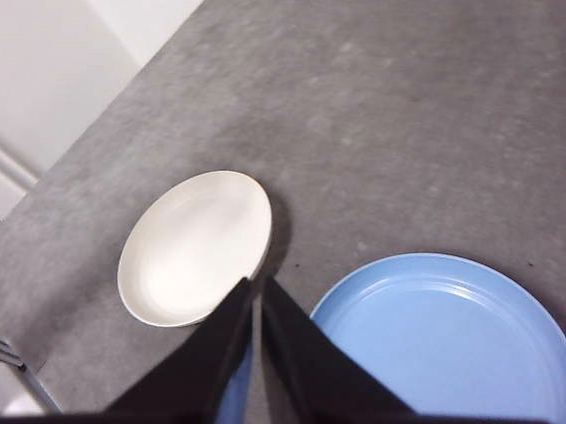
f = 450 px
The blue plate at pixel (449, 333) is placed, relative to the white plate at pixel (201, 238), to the right in this shot.
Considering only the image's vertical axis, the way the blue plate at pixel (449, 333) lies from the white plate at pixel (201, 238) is down.
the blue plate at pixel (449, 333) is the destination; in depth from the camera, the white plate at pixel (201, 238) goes closer
